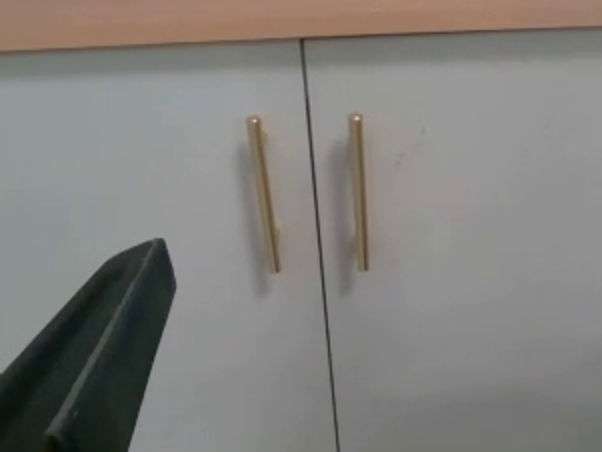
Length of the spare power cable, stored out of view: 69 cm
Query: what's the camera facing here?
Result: It's facing the front of a pale cupboard with a pinkish-orange edge along the top.
Query: Am I right that pixel 545,317 is closer to the camera than pixel 599,145, or not? (yes/no)
Result: no
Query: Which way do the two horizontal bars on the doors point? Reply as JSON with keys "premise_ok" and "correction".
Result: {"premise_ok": false, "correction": "the two bars run roughly vertically, not horizontally"}
Query: Estimate the real-world distance between the cupboard doors located at 311,299 and pixel 41,279. Give it in cm. No need to be exact.
Result: 26 cm
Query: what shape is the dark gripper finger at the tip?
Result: It tapers to a narrow, blunt wedge-like tip.
Query: Looking at this photo, what's the depth of the cupboard doors located at 311,299 (cm)? No need to be exact.
Result: 64 cm
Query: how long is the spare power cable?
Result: The spare power cable is 69 cm long.
